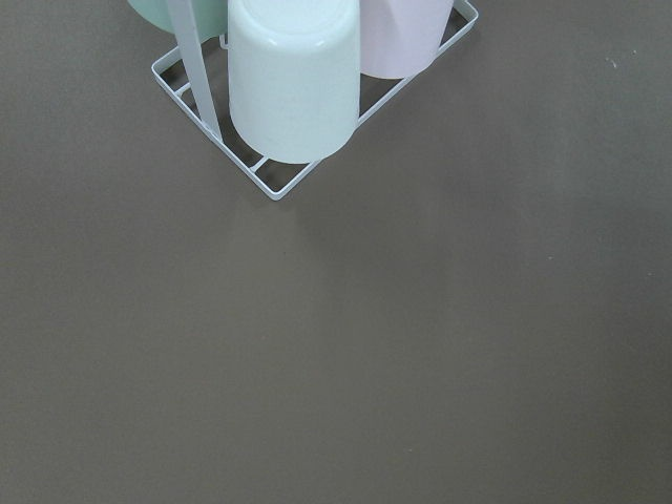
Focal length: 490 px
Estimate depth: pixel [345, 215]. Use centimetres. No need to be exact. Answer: Approximately 36 cm.
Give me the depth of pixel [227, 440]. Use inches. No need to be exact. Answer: Approximately 13 in.
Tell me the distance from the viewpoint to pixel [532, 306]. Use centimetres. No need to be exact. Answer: Approximately 36 cm.
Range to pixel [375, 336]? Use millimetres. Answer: Approximately 344 mm.
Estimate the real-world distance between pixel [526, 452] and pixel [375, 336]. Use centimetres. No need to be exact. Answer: Approximately 13 cm.
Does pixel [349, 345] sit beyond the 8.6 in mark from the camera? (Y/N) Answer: Y.
